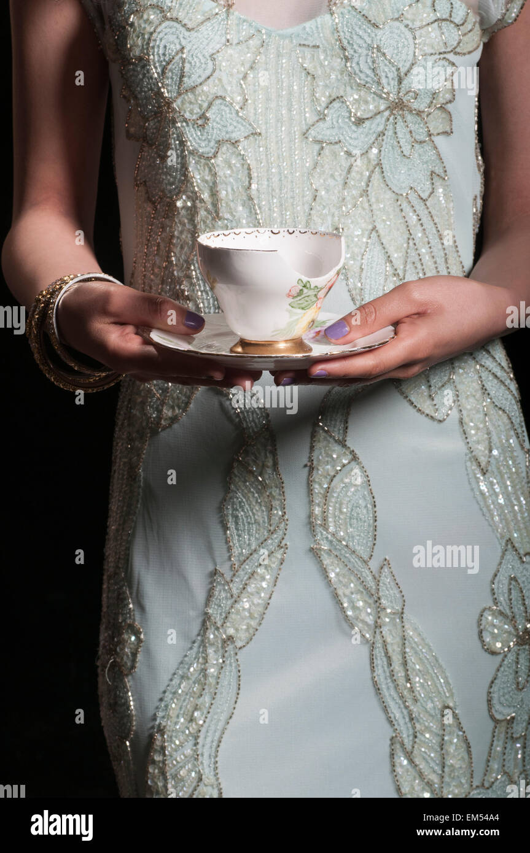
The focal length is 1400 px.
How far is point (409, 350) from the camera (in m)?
0.80
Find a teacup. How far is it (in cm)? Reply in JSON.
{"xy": [269, 282], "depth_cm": 75.4}
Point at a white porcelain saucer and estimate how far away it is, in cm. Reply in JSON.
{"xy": [227, 339], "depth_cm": 78.7}
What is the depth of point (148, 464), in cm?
88.5
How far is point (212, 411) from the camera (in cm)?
87.1
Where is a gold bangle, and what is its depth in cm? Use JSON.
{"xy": [52, 343], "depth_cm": 90.5}
